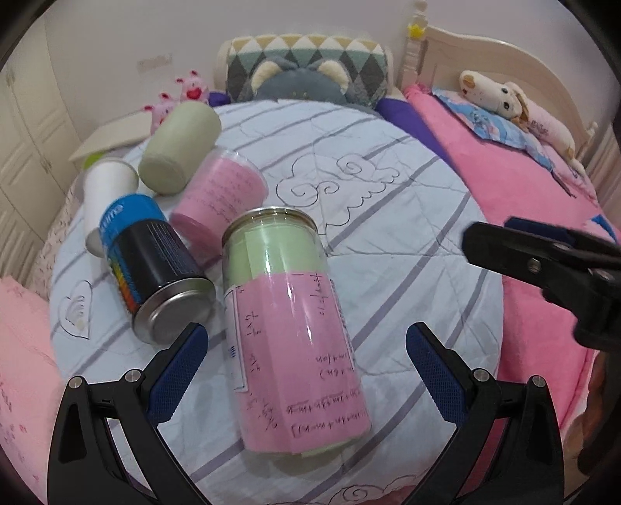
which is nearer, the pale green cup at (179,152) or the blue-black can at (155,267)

The blue-black can.

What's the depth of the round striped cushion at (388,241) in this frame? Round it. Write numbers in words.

Twenty centimetres.

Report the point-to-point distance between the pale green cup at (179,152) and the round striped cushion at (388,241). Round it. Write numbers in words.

Twenty-two centimetres.

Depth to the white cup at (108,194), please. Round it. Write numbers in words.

Sixteen centimetres.

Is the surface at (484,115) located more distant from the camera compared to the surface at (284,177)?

Yes.

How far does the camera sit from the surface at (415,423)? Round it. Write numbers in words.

Twelve centimetres.

